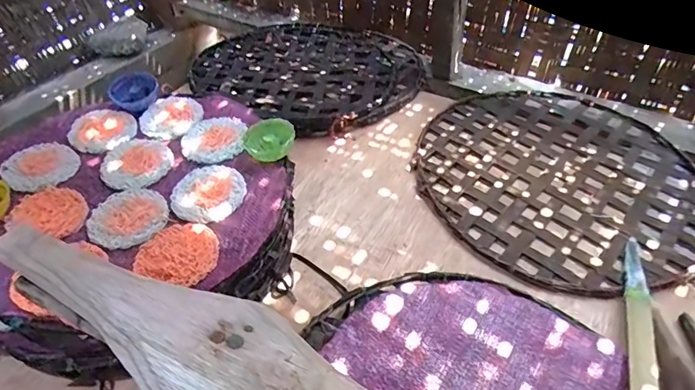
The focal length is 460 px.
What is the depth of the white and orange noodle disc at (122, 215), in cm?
48.5
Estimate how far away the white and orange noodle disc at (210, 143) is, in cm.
57.1
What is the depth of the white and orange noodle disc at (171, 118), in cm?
60.7
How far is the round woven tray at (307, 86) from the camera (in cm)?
84.1
